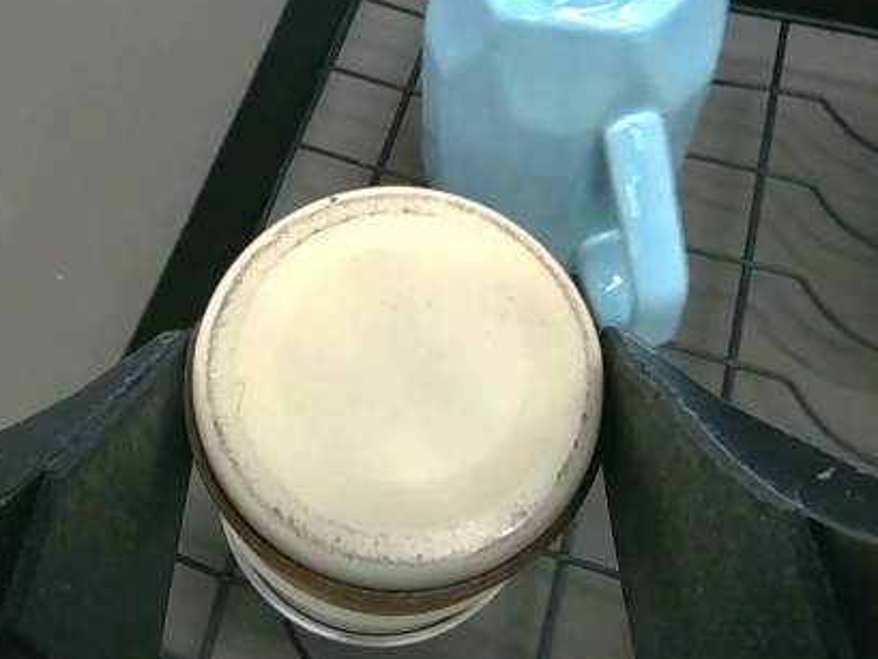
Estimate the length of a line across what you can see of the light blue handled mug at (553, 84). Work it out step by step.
True size ≈ 7.0 cm
Opposite edges: (423, 66), (699, 105)
Size in pixels = √((699 − 423)² + (105 − 66)²) = 279 px
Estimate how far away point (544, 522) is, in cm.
11.8
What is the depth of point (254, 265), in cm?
13.4
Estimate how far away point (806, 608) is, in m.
0.070
